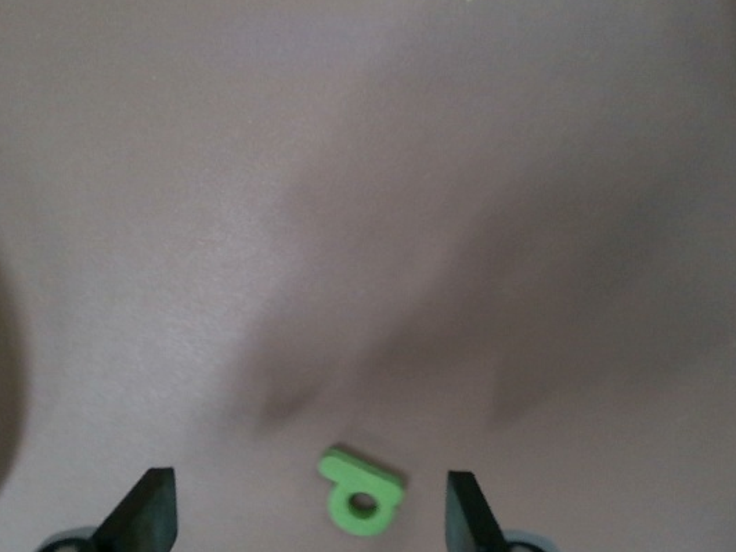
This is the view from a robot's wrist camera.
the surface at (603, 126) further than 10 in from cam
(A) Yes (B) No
B

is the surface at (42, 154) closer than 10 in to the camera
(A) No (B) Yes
B

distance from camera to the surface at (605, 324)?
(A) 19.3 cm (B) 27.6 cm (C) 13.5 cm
A

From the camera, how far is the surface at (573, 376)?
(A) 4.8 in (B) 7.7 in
B

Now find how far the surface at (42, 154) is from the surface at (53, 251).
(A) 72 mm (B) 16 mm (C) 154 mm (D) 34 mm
D

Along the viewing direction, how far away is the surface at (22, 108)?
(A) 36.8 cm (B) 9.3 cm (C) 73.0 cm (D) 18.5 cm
D

